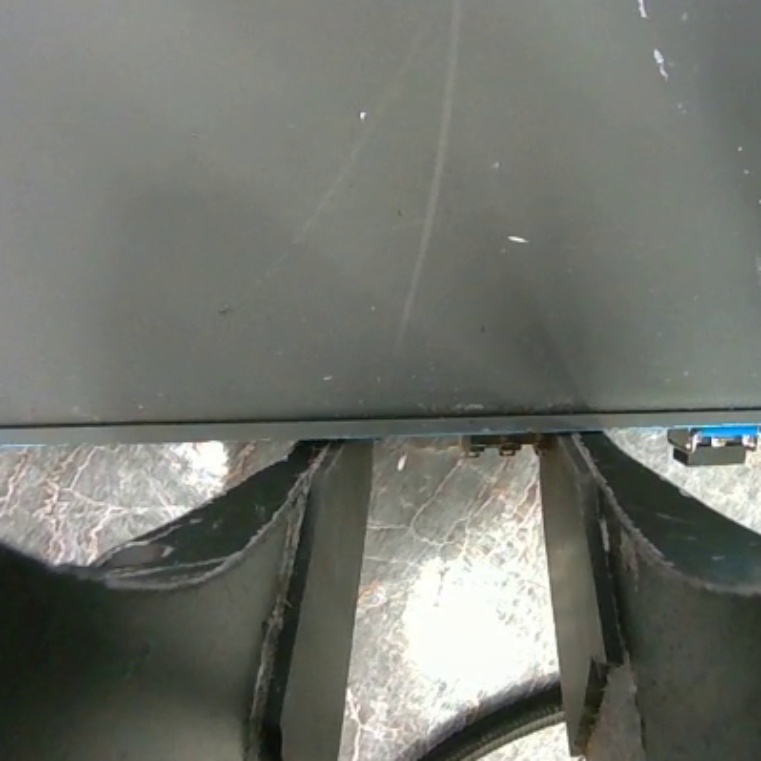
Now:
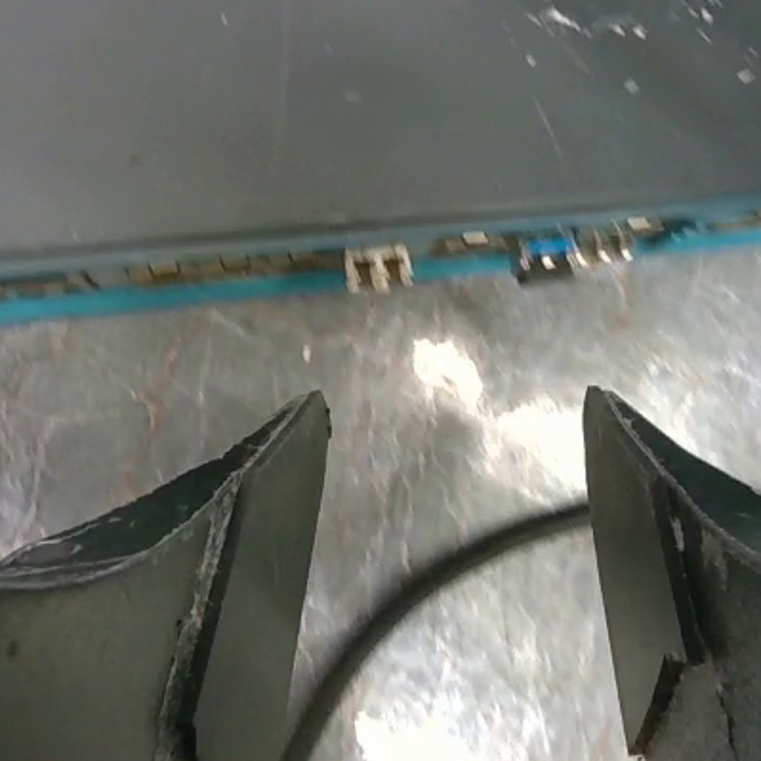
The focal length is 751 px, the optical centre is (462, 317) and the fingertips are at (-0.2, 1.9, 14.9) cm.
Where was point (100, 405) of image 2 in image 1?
[164, 498]
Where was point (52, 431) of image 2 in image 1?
[108, 522]
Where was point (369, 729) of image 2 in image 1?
out of view
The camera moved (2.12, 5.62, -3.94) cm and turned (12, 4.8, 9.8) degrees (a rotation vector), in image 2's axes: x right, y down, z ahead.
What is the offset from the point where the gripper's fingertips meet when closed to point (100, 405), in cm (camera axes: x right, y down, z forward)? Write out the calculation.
Match in image 1: (164, 498)
Lens distortion: small
Corrected for the turn = (164, 498) rotated by (-12, -4.8, -9.8) degrees = (113, 749)
Shift in y = 749 - 405 = 344 px
Pixels from centre = 749 - 317 = 432 px
Depth = (focal length * move down - pixels from centre * move ahead) / shift = (751 * 5.62 - 432 * (-3.94)) / 344 = (4220.62 - (-1702.08)) / 344 = 5922.7 / 344 = 17.2 cm
Right of the camera = (x - centre x) * depth / focal length = (100 - 462) * 17.2 / 751 = -8.3 cm
Down from the camera = (y - centre y) * depth / focal length = (405 - 317) * 17.2 / 751 = 2.0 cm
From the fingertips = (right, down, depth) - fingertips = (-8.3, 2.0, 17.2) - (-0.2, 1.9, 14.9) = (-8.1, 0.1, 2.3) cm
Is that point where the fingertips would close? no
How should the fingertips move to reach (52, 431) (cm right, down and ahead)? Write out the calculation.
Match in image 1: (108, 522)
Lens distortion: small
Corrected for the turn = (108, 522) rotated by (-12, -4.8, -9.8) degrees = (50, 792)
Shift in y = 792 - 431 = 361 px
Pixels from centre = 792 - 317 = 475 px
Depth = (focal length * move down - pixels from centre * move ahead) / shift = (751 * 5.62 - 475 * (-3.94)) / 361 = (4220.62 - (-1871.5)) / 361 = 6092.12 / 361 = 16.9 cm
Right of the camera = (x - centre x) * depth / focal length = (52 - 462) * 16.9 / 751 = -9.2 cm
Down from the camera = (y - centre y) * depth / focal length = (431 - 317) * 16.9 / 751 = 2.6 cm
From the fingertips = (right, down, depth) - fingertips = (-9.2, 2.6, 16.9) - (-0.2, 1.9, 14.9) = (-9.0, 0.7, 2.0) cm
Is that point where the fingertips would close? no
